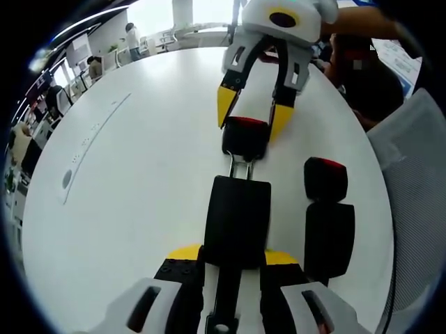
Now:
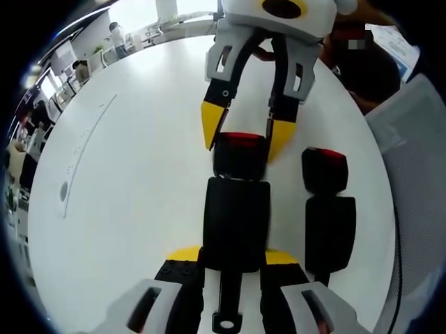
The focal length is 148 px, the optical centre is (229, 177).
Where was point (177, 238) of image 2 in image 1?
[179, 235]
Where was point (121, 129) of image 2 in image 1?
[131, 126]
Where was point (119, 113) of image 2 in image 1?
[130, 111]
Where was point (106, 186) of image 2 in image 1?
[111, 180]
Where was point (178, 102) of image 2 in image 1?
[189, 107]
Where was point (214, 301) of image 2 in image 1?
[212, 302]
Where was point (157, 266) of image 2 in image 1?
[157, 264]
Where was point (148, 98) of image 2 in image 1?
[159, 100]
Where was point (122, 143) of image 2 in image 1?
[132, 140]
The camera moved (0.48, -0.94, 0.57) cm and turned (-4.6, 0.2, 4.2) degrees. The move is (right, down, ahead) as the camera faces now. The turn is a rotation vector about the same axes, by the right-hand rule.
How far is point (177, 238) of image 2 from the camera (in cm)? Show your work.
Match in image 1: (179, 235)
Lens distortion: too large to triangulate
Estimated depth ≈ 12.7 cm
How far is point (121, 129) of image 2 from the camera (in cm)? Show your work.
Match in image 1: (131, 126)
Lens distortion: too large to triangulate
Estimated depth ≈ 18.1 cm
